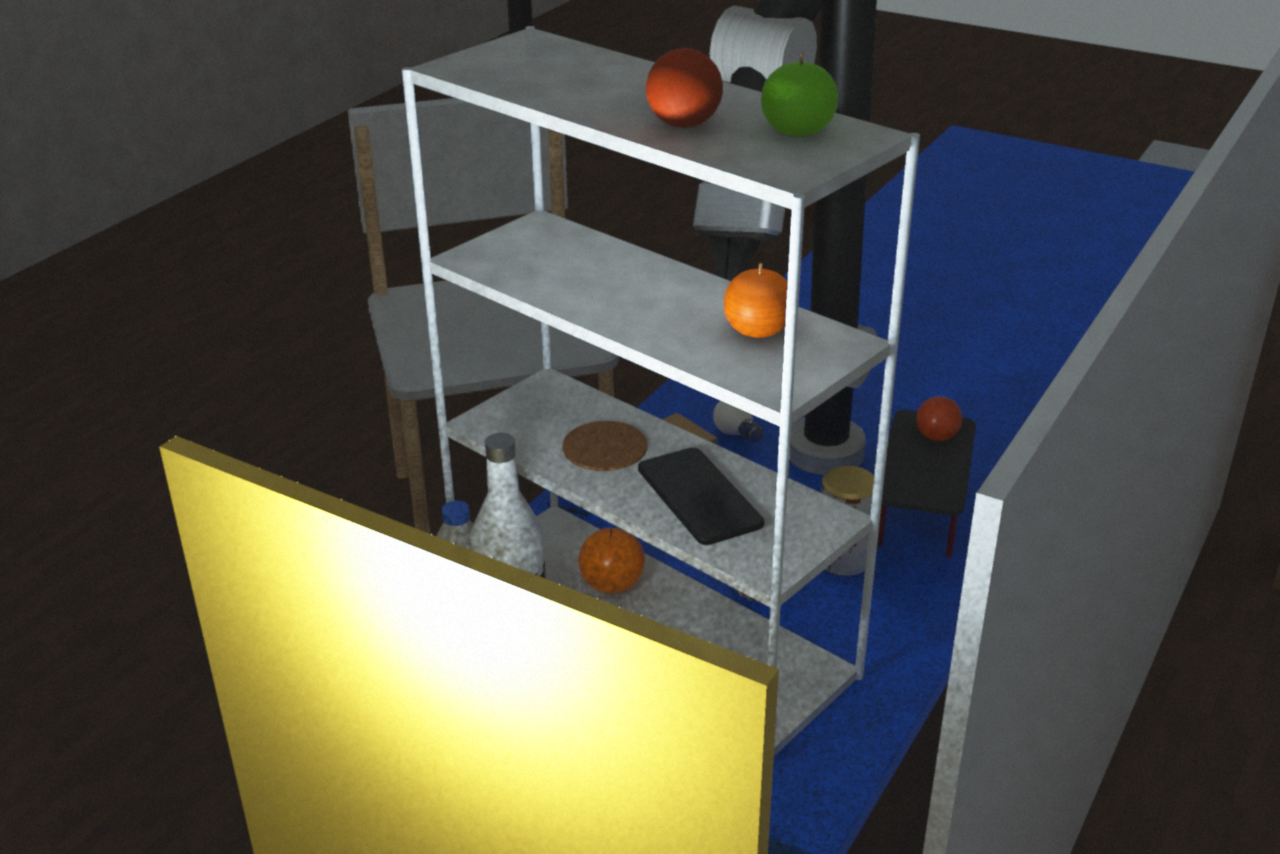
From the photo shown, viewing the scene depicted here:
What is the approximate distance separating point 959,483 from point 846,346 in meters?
0.467

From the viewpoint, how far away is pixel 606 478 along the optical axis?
4.941 ft

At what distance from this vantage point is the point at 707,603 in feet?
5.410

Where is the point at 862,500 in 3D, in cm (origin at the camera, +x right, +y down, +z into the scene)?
(25.8, 8.5, 164.4)

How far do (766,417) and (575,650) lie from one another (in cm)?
28.6

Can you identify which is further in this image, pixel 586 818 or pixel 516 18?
pixel 516 18

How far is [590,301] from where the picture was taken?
140.5 cm

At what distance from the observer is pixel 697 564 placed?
4.575ft

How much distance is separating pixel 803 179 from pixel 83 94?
11.442 feet

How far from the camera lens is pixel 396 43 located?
524.5 centimetres

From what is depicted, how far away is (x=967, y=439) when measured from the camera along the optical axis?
1.806m

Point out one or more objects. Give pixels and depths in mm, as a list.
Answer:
- coaster (604, 445): 1551 mm
- bulb (736, 422): 1932 mm

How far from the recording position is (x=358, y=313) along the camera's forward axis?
381.5 centimetres

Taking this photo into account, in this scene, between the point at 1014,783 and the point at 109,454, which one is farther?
the point at 109,454

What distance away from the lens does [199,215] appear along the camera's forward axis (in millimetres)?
4351

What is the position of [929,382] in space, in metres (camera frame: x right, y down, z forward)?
(0.425, -0.065, 2.083)

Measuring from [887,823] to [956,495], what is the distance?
0.845m

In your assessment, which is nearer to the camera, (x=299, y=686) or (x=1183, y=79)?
(x=299, y=686)
